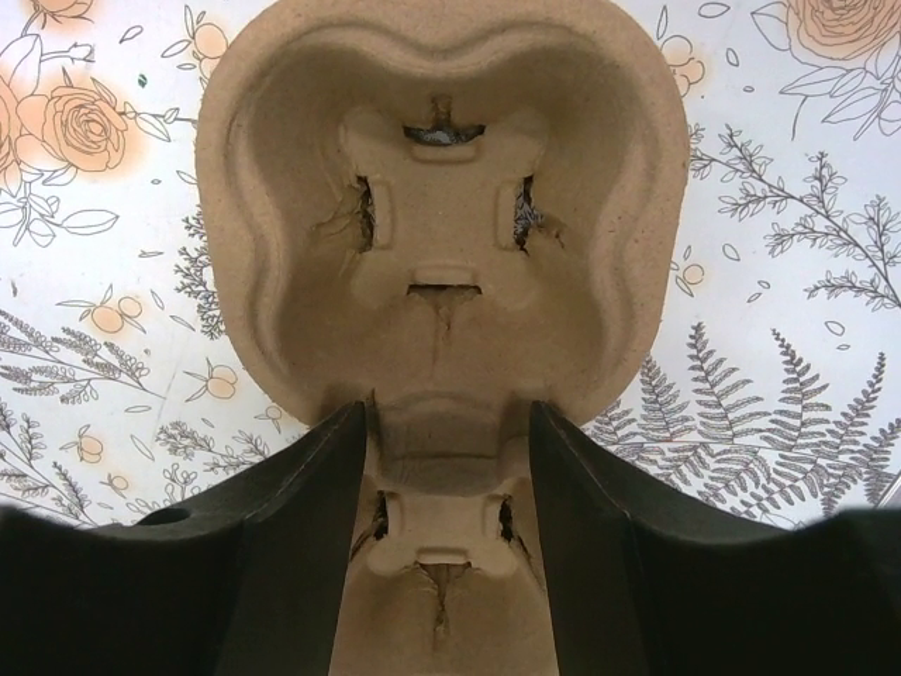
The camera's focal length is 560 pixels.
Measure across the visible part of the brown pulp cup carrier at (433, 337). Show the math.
Physical size: about 10.4 cm
Endpoints: (230, 337), (653, 337)
Size in the image = 653 - 230 = 423 px
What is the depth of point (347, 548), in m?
0.123
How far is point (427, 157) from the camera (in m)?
0.154
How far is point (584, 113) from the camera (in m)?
0.127
